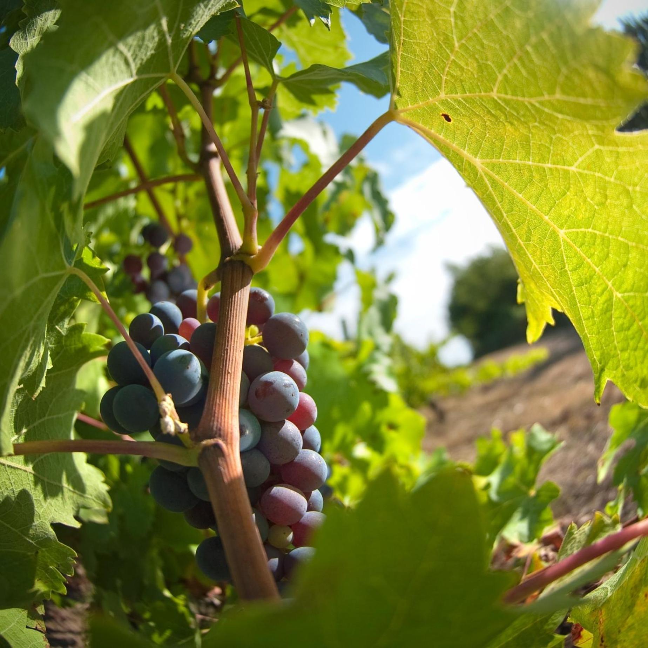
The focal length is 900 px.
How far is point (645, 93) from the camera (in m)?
0.246
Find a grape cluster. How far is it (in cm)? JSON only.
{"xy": [261, 423], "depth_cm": 27.5}
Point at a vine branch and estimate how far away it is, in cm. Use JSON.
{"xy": [228, 387], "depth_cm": 24.8}
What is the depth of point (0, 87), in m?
0.307
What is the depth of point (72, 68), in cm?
22.5
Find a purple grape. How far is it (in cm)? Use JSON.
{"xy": [180, 375], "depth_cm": 25.4}
